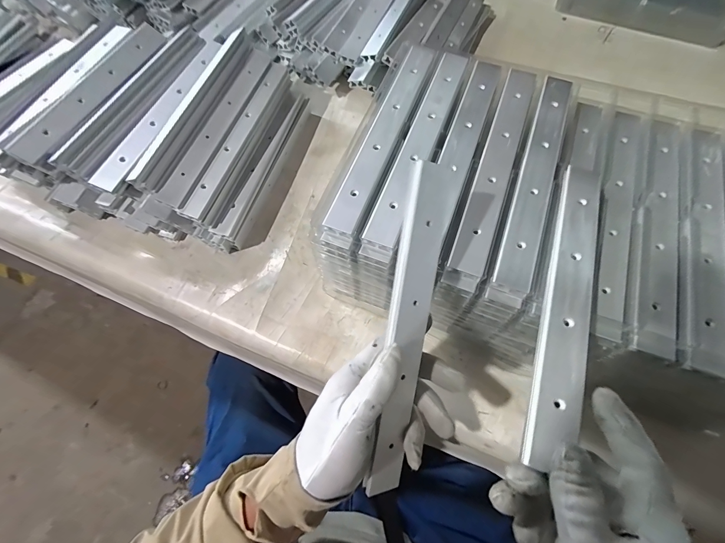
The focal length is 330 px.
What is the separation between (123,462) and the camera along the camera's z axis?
2.940ft

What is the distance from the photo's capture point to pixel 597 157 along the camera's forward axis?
1.091ft

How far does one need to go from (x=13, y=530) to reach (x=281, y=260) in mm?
1054

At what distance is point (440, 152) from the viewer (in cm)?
32.6

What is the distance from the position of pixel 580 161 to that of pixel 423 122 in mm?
161

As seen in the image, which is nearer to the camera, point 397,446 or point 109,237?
point 397,446

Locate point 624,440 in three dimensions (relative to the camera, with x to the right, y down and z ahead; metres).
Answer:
(0.161, 0.104, 0.203)

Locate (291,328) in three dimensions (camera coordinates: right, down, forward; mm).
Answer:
(-84, 68, 393)

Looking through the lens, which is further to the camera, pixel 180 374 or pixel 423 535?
pixel 180 374

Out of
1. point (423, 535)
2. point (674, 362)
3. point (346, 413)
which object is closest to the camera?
point (346, 413)

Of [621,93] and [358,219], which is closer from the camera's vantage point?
[358,219]

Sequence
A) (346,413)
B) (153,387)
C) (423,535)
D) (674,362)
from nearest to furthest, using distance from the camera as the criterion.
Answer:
(346,413) → (674,362) → (423,535) → (153,387)

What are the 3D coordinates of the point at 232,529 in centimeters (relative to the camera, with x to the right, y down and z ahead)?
(-9.5, 19.0, 24.3)

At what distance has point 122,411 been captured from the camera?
95.2 cm

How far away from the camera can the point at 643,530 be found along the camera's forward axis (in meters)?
0.179

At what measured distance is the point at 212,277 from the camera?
418 mm

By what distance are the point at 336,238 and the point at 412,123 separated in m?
0.149

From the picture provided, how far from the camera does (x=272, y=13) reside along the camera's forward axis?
1.656 ft

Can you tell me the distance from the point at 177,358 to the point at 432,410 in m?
0.998

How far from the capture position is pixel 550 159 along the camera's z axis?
31.9 centimetres

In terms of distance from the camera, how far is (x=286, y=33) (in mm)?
508

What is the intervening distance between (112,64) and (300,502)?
52.7 centimetres

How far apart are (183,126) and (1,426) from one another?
3.568ft
